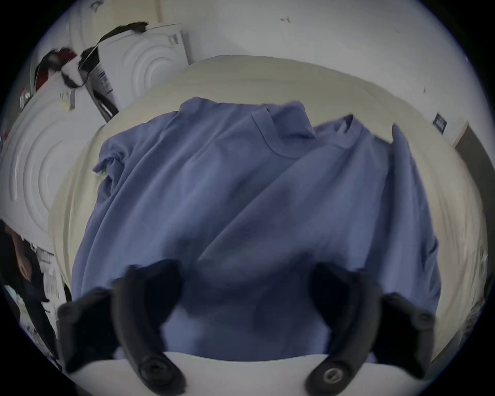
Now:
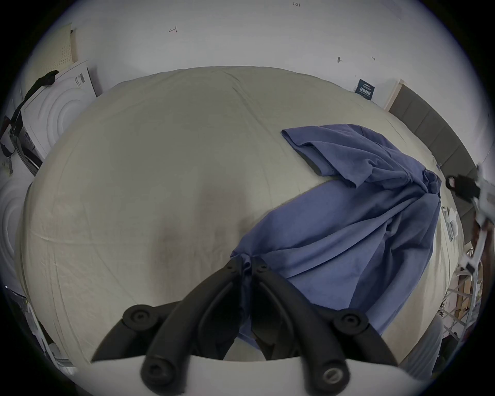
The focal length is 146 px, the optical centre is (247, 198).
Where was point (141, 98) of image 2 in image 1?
[298, 76]
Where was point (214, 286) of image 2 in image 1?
on the gripper
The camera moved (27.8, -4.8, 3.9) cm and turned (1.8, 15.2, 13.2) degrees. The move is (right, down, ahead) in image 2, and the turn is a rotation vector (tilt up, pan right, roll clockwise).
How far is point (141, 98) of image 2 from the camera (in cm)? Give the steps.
Same point in image 1: (298, 76)
Lens distortion: too large to triangulate
Depth by eye ≈ 27.2 cm
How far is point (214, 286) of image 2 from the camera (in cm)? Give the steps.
Same point in image 1: it moves with the camera, so can't triangulate
Depth by eye ≈ 6.9 cm
